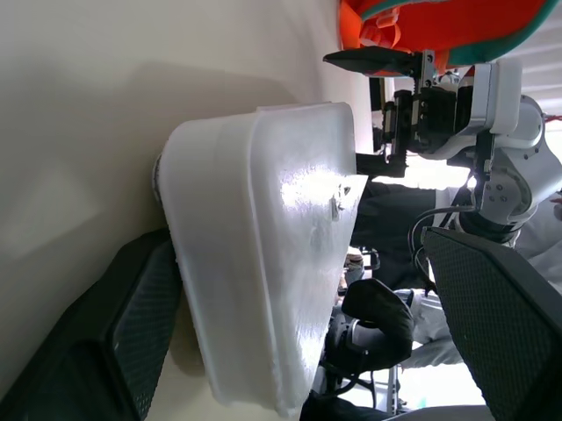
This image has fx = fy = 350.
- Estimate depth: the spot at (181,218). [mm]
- Approximately 75 mm.
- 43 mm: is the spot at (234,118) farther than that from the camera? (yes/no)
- Yes
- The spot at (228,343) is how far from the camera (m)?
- About 0.09 m from the camera.
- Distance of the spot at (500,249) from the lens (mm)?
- Approximately 71 mm.
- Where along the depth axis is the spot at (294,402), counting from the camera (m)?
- Around 0.09 m.
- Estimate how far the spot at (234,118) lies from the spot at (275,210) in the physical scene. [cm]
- About 2 cm.
